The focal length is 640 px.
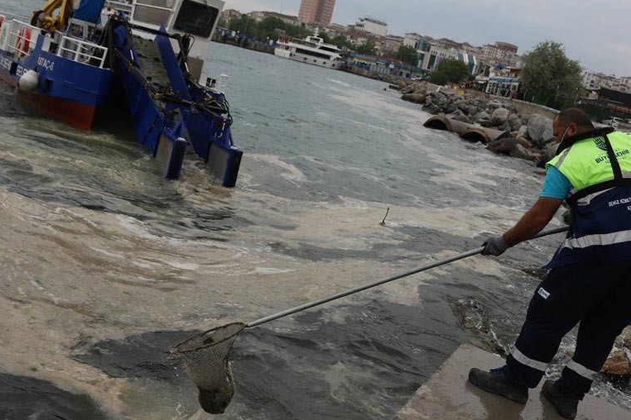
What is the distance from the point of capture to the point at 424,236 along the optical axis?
36.2 feet

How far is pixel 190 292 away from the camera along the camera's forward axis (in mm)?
6160

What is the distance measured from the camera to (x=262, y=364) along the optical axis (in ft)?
15.7

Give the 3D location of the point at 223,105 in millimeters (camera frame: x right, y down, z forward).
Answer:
(-1929, -2184, 13198)

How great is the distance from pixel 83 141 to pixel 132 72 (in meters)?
1.89

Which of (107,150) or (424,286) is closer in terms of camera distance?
(424,286)

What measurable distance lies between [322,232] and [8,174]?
4634 mm

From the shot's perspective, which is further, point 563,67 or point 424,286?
point 563,67

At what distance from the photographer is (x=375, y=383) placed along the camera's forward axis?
4896 mm

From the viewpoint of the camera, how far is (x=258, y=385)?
446 cm

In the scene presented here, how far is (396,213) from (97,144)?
20.6ft

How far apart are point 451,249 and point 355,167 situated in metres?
7.93

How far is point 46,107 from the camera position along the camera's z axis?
1465 cm

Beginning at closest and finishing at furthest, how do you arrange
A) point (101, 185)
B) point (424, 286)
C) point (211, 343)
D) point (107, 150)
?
1. point (211, 343)
2. point (424, 286)
3. point (101, 185)
4. point (107, 150)

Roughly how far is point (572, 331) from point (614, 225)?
3.54m

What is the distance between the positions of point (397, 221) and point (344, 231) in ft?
6.08

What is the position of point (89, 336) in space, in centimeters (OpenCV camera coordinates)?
(-167, 93, 472)

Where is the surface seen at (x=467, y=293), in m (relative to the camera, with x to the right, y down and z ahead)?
(1.80, 0.98, 7.72)

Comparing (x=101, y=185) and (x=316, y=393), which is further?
(x=101, y=185)

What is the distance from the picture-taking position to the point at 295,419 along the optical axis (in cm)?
413

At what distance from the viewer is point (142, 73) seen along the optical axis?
1379 cm

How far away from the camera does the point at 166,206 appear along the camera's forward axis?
9721mm

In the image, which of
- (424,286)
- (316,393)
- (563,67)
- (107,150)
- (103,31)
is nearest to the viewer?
(316,393)
